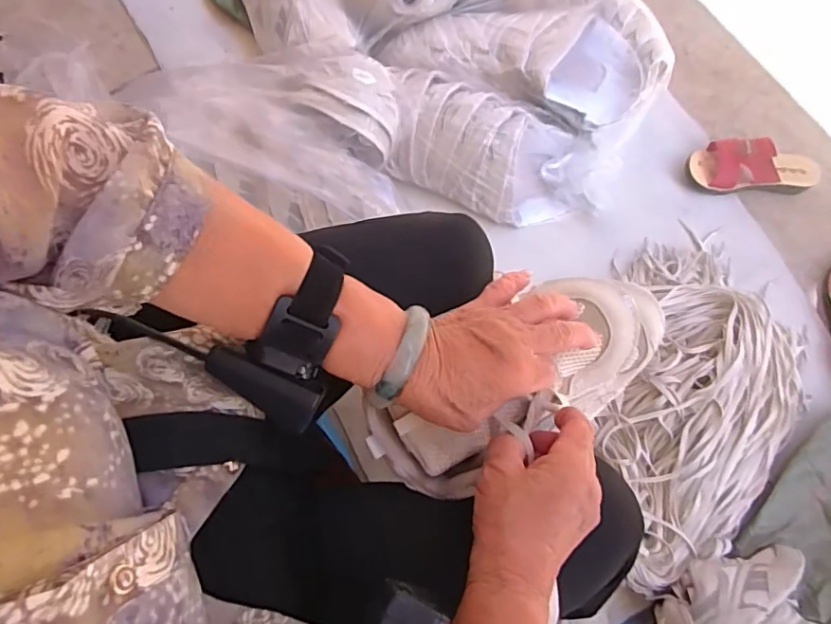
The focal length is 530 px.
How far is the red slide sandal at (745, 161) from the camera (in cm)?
91.1
